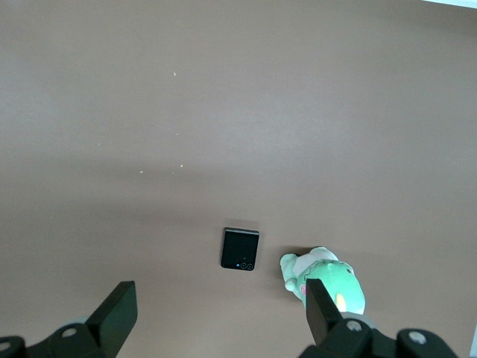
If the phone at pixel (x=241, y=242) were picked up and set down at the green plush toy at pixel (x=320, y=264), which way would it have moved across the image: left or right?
Right
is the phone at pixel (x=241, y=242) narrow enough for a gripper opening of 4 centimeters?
No
